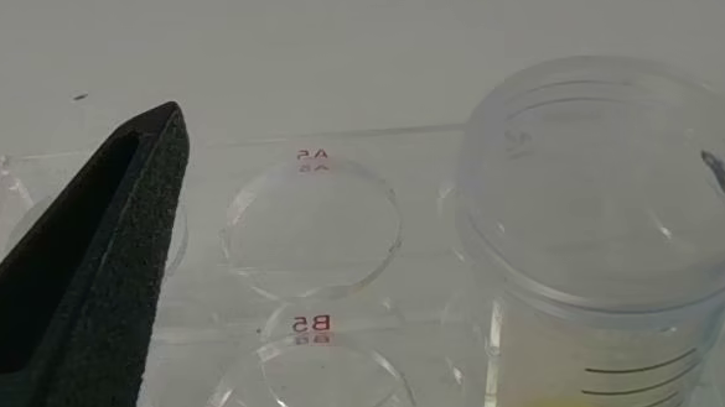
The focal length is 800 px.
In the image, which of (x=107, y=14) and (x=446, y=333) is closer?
(x=446, y=333)

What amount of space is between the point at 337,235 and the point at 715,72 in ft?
0.461

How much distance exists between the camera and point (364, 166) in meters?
0.248

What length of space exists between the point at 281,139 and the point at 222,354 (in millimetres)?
78

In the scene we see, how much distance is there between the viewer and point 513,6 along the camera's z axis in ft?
0.957

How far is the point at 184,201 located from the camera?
0.245 meters

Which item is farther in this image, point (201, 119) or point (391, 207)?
point (201, 119)

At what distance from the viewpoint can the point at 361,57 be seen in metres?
0.279

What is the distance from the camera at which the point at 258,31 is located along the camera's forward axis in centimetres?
29.2

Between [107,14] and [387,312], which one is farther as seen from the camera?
[107,14]

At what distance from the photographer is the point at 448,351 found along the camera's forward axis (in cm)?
20.3

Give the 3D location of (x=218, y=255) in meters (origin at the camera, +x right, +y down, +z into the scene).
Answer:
(-0.040, 0.014, 0.229)

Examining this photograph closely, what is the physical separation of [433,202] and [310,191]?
0.122ft

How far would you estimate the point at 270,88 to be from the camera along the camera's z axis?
273 millimetres

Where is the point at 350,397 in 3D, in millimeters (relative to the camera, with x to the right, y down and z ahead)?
(-3, 47, 197)

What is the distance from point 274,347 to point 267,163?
66 millimetres

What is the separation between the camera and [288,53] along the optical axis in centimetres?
28.4

